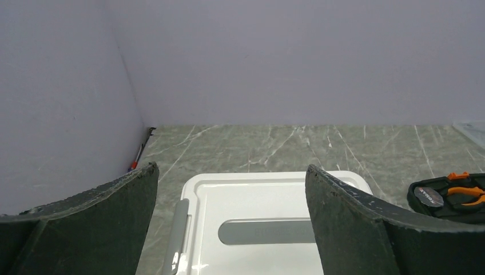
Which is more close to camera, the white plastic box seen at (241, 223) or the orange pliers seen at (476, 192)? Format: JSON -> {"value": "white plastic box"}
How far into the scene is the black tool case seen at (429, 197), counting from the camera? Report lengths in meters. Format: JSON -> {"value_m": 0.507}
